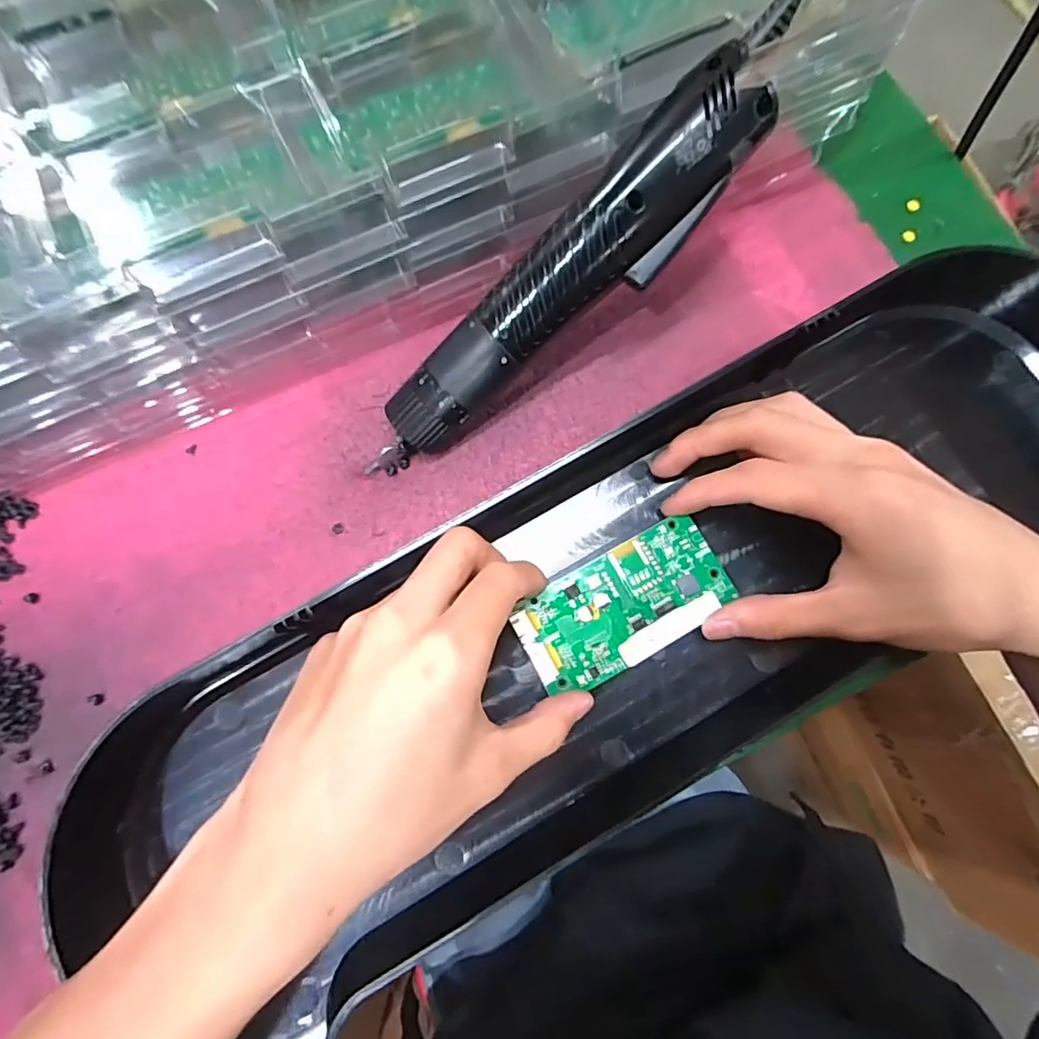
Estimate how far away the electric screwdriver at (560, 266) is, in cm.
24.4
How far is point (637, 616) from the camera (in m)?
0.246
